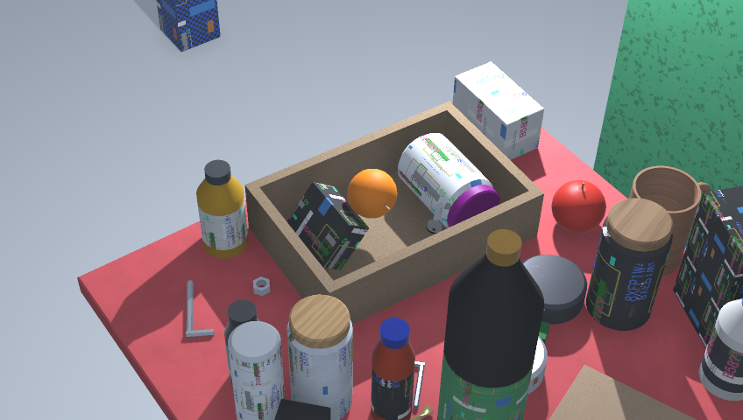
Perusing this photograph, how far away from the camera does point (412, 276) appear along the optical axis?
134.4 cm

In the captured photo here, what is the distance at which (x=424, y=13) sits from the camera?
3286mm

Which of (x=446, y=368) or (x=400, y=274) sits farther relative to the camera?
(x=400, y=274)

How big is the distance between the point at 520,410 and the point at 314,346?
21.3 cm

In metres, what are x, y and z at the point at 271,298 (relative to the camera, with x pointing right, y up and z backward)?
(-0.119, -0.105, -1.365)

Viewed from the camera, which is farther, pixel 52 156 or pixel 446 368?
pixel 52 156

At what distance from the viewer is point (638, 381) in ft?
4.227

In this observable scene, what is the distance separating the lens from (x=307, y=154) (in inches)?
112.93

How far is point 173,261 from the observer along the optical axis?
55.29 inches

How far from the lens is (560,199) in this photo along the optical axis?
1.416m

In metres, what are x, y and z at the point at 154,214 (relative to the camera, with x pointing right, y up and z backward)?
(-0.510, -0.011, -2.716)

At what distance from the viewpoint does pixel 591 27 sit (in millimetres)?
3250

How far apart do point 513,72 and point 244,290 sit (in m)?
1.873

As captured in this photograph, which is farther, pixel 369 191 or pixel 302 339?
pixel 369 191

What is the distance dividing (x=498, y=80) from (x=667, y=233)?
394 mm

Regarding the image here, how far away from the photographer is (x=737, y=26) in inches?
62.16

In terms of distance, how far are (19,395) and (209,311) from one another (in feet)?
3.813
